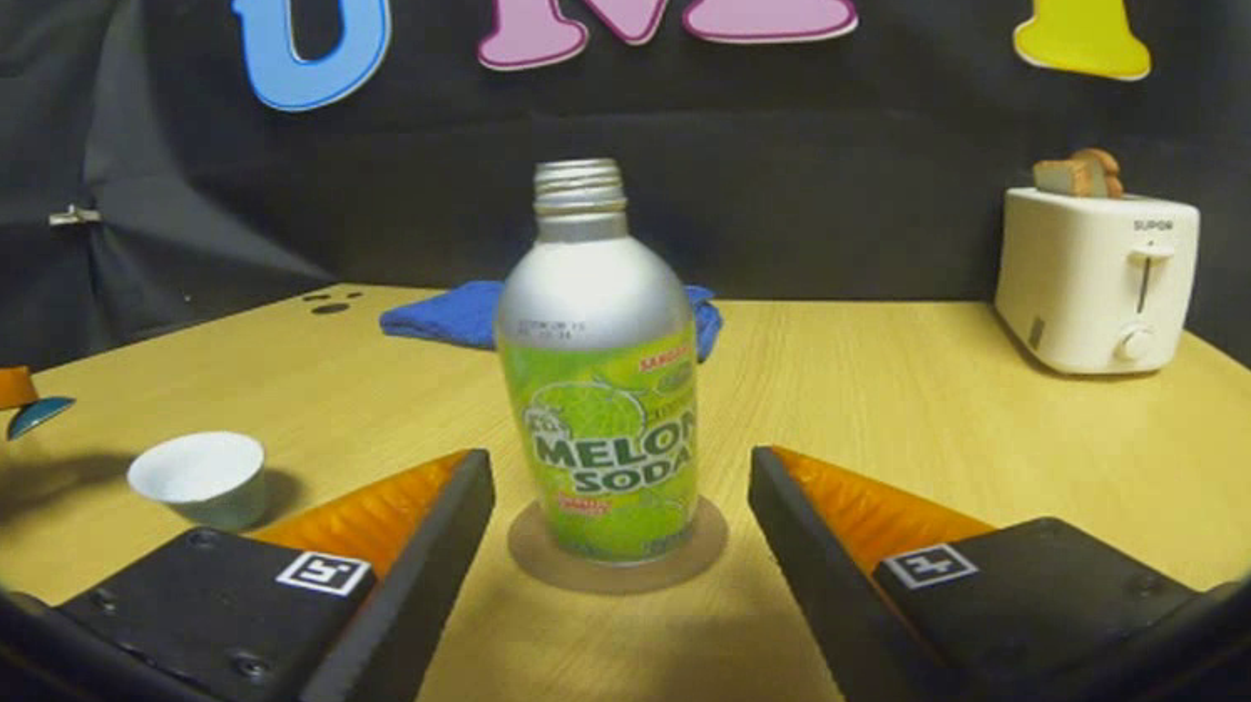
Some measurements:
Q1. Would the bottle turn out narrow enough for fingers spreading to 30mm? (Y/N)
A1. N

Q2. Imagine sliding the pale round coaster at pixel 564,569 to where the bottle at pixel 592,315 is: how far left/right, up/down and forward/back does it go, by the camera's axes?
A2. 15mm to the right, 122mm up, 39mm back

